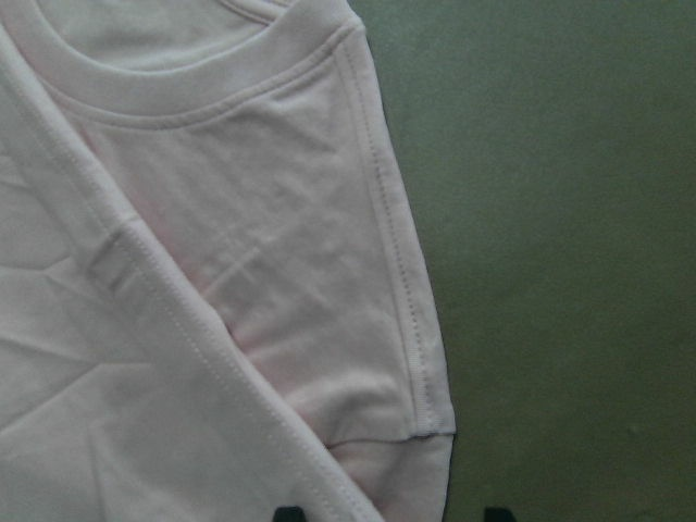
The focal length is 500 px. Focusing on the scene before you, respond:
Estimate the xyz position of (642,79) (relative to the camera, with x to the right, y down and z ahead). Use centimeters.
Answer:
(8.9, -5.4, 15.2)

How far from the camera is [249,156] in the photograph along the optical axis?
170 millimetres

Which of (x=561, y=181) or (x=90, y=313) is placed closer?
(x=561, y=181)

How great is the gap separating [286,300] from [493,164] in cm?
7.8

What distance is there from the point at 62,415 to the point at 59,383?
1.1 cm

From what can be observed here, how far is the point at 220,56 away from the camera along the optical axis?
17.5cm

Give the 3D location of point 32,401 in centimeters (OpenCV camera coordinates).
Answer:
(-11.0, 4.9, 17.4)

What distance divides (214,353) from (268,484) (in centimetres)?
4.4

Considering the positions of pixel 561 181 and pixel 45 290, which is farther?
pixel 45 290

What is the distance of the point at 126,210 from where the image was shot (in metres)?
0.176

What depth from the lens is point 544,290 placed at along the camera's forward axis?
0.150 m

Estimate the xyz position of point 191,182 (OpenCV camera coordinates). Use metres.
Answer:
(-0.054, -0.027, 0.173)

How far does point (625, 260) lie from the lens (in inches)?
5.79

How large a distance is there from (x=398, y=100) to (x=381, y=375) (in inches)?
3.47

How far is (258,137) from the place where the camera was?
0.170m

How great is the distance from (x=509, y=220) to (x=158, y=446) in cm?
13.5

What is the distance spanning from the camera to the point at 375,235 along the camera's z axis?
0.160 m

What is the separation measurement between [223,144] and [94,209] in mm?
52

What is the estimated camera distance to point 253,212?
16.8 cm

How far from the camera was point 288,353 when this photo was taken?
162mm

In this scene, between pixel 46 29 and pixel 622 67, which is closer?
pixel 622 67
